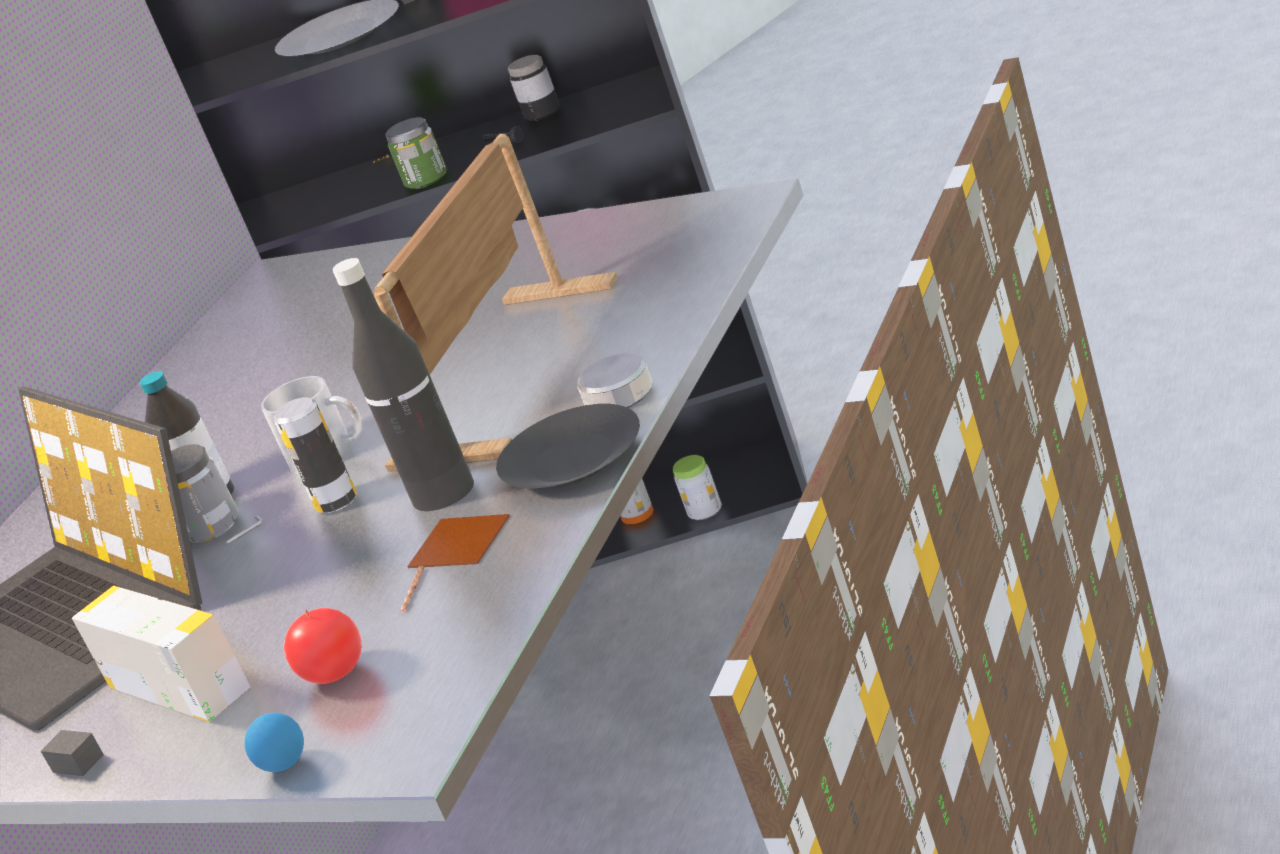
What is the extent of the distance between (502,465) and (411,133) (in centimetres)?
128.7

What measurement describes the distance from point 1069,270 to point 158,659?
53.04 inches

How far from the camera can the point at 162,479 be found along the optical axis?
2.29 m

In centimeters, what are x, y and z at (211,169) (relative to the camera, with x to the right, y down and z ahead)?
(-65.4, -39.3, 317.3)

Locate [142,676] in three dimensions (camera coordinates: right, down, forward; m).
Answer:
(-0.520, 0.261, 2.171)

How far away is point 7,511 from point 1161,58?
3.35 meters

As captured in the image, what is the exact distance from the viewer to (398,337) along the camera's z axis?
2285 mm

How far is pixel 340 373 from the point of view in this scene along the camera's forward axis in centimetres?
277.7

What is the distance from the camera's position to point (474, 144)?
12.016 ft

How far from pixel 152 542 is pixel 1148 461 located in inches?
75.50

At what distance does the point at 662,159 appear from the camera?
3.80 m

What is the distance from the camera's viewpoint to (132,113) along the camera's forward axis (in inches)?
118.76

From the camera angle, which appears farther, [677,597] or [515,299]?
[677,597]

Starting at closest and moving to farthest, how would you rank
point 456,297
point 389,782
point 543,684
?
1. point 389,782
2. point 456,297
3. point 543,684

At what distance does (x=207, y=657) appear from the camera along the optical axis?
211.4 cm

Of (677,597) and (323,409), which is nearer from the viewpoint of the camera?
(323,409)

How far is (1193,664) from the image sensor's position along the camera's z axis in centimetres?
312.2

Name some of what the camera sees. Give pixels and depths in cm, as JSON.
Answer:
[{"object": "jar", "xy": [203, 494], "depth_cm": 244.8}, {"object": "block", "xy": [72, 752], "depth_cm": 210.2}]
